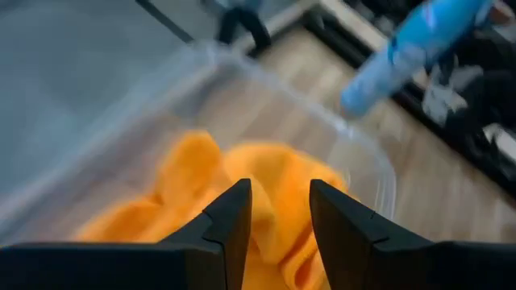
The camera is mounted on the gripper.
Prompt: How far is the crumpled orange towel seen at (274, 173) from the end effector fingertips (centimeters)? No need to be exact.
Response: roughly 8 cm

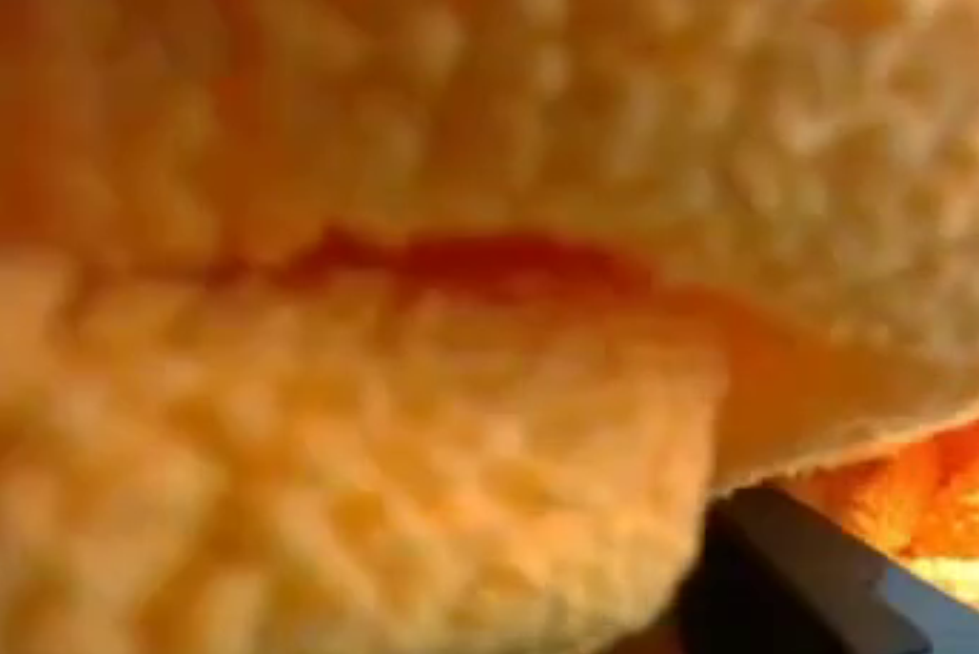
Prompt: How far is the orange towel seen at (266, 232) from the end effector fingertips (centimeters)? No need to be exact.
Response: roughly 6 cm

